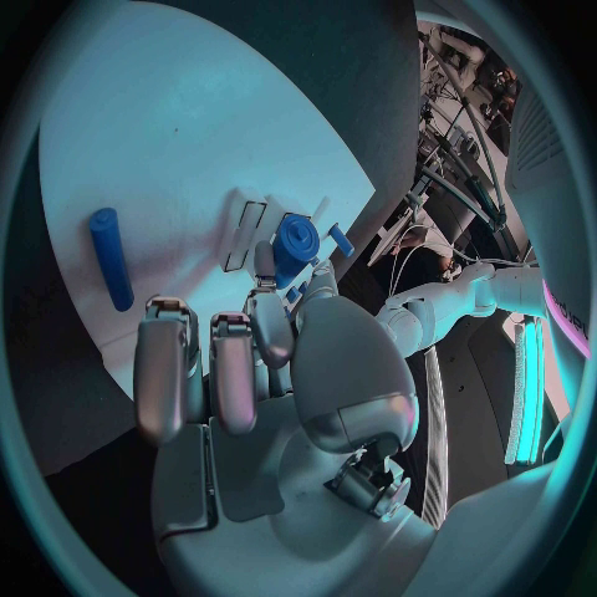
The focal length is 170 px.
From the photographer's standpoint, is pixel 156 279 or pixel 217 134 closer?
pixel 217 134

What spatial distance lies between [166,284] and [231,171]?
0.260 ft

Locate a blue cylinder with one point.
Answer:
(295, 246)

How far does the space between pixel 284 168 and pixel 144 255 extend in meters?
0.106

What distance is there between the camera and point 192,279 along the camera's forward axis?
0.120 meters

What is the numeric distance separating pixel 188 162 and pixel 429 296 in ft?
1.387

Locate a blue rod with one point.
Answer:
[110, 258]

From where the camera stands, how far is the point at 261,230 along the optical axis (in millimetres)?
124

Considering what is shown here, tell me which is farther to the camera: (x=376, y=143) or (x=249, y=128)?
(x=376, y=143)

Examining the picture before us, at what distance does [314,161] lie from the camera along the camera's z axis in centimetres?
12.4

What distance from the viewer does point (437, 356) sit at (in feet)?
6.785

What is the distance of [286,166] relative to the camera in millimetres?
110

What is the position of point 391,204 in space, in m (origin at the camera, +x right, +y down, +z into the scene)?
(0.312, -0.241, 0.455)

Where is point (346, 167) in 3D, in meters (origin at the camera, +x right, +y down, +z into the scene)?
(0.059, -0.118, 0.162)

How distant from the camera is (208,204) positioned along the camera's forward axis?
0.292 feet

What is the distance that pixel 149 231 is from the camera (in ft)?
0.230

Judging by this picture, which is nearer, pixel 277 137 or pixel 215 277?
pixel 277 137

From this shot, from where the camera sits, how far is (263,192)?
0.113m

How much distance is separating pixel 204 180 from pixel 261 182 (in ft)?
0.138
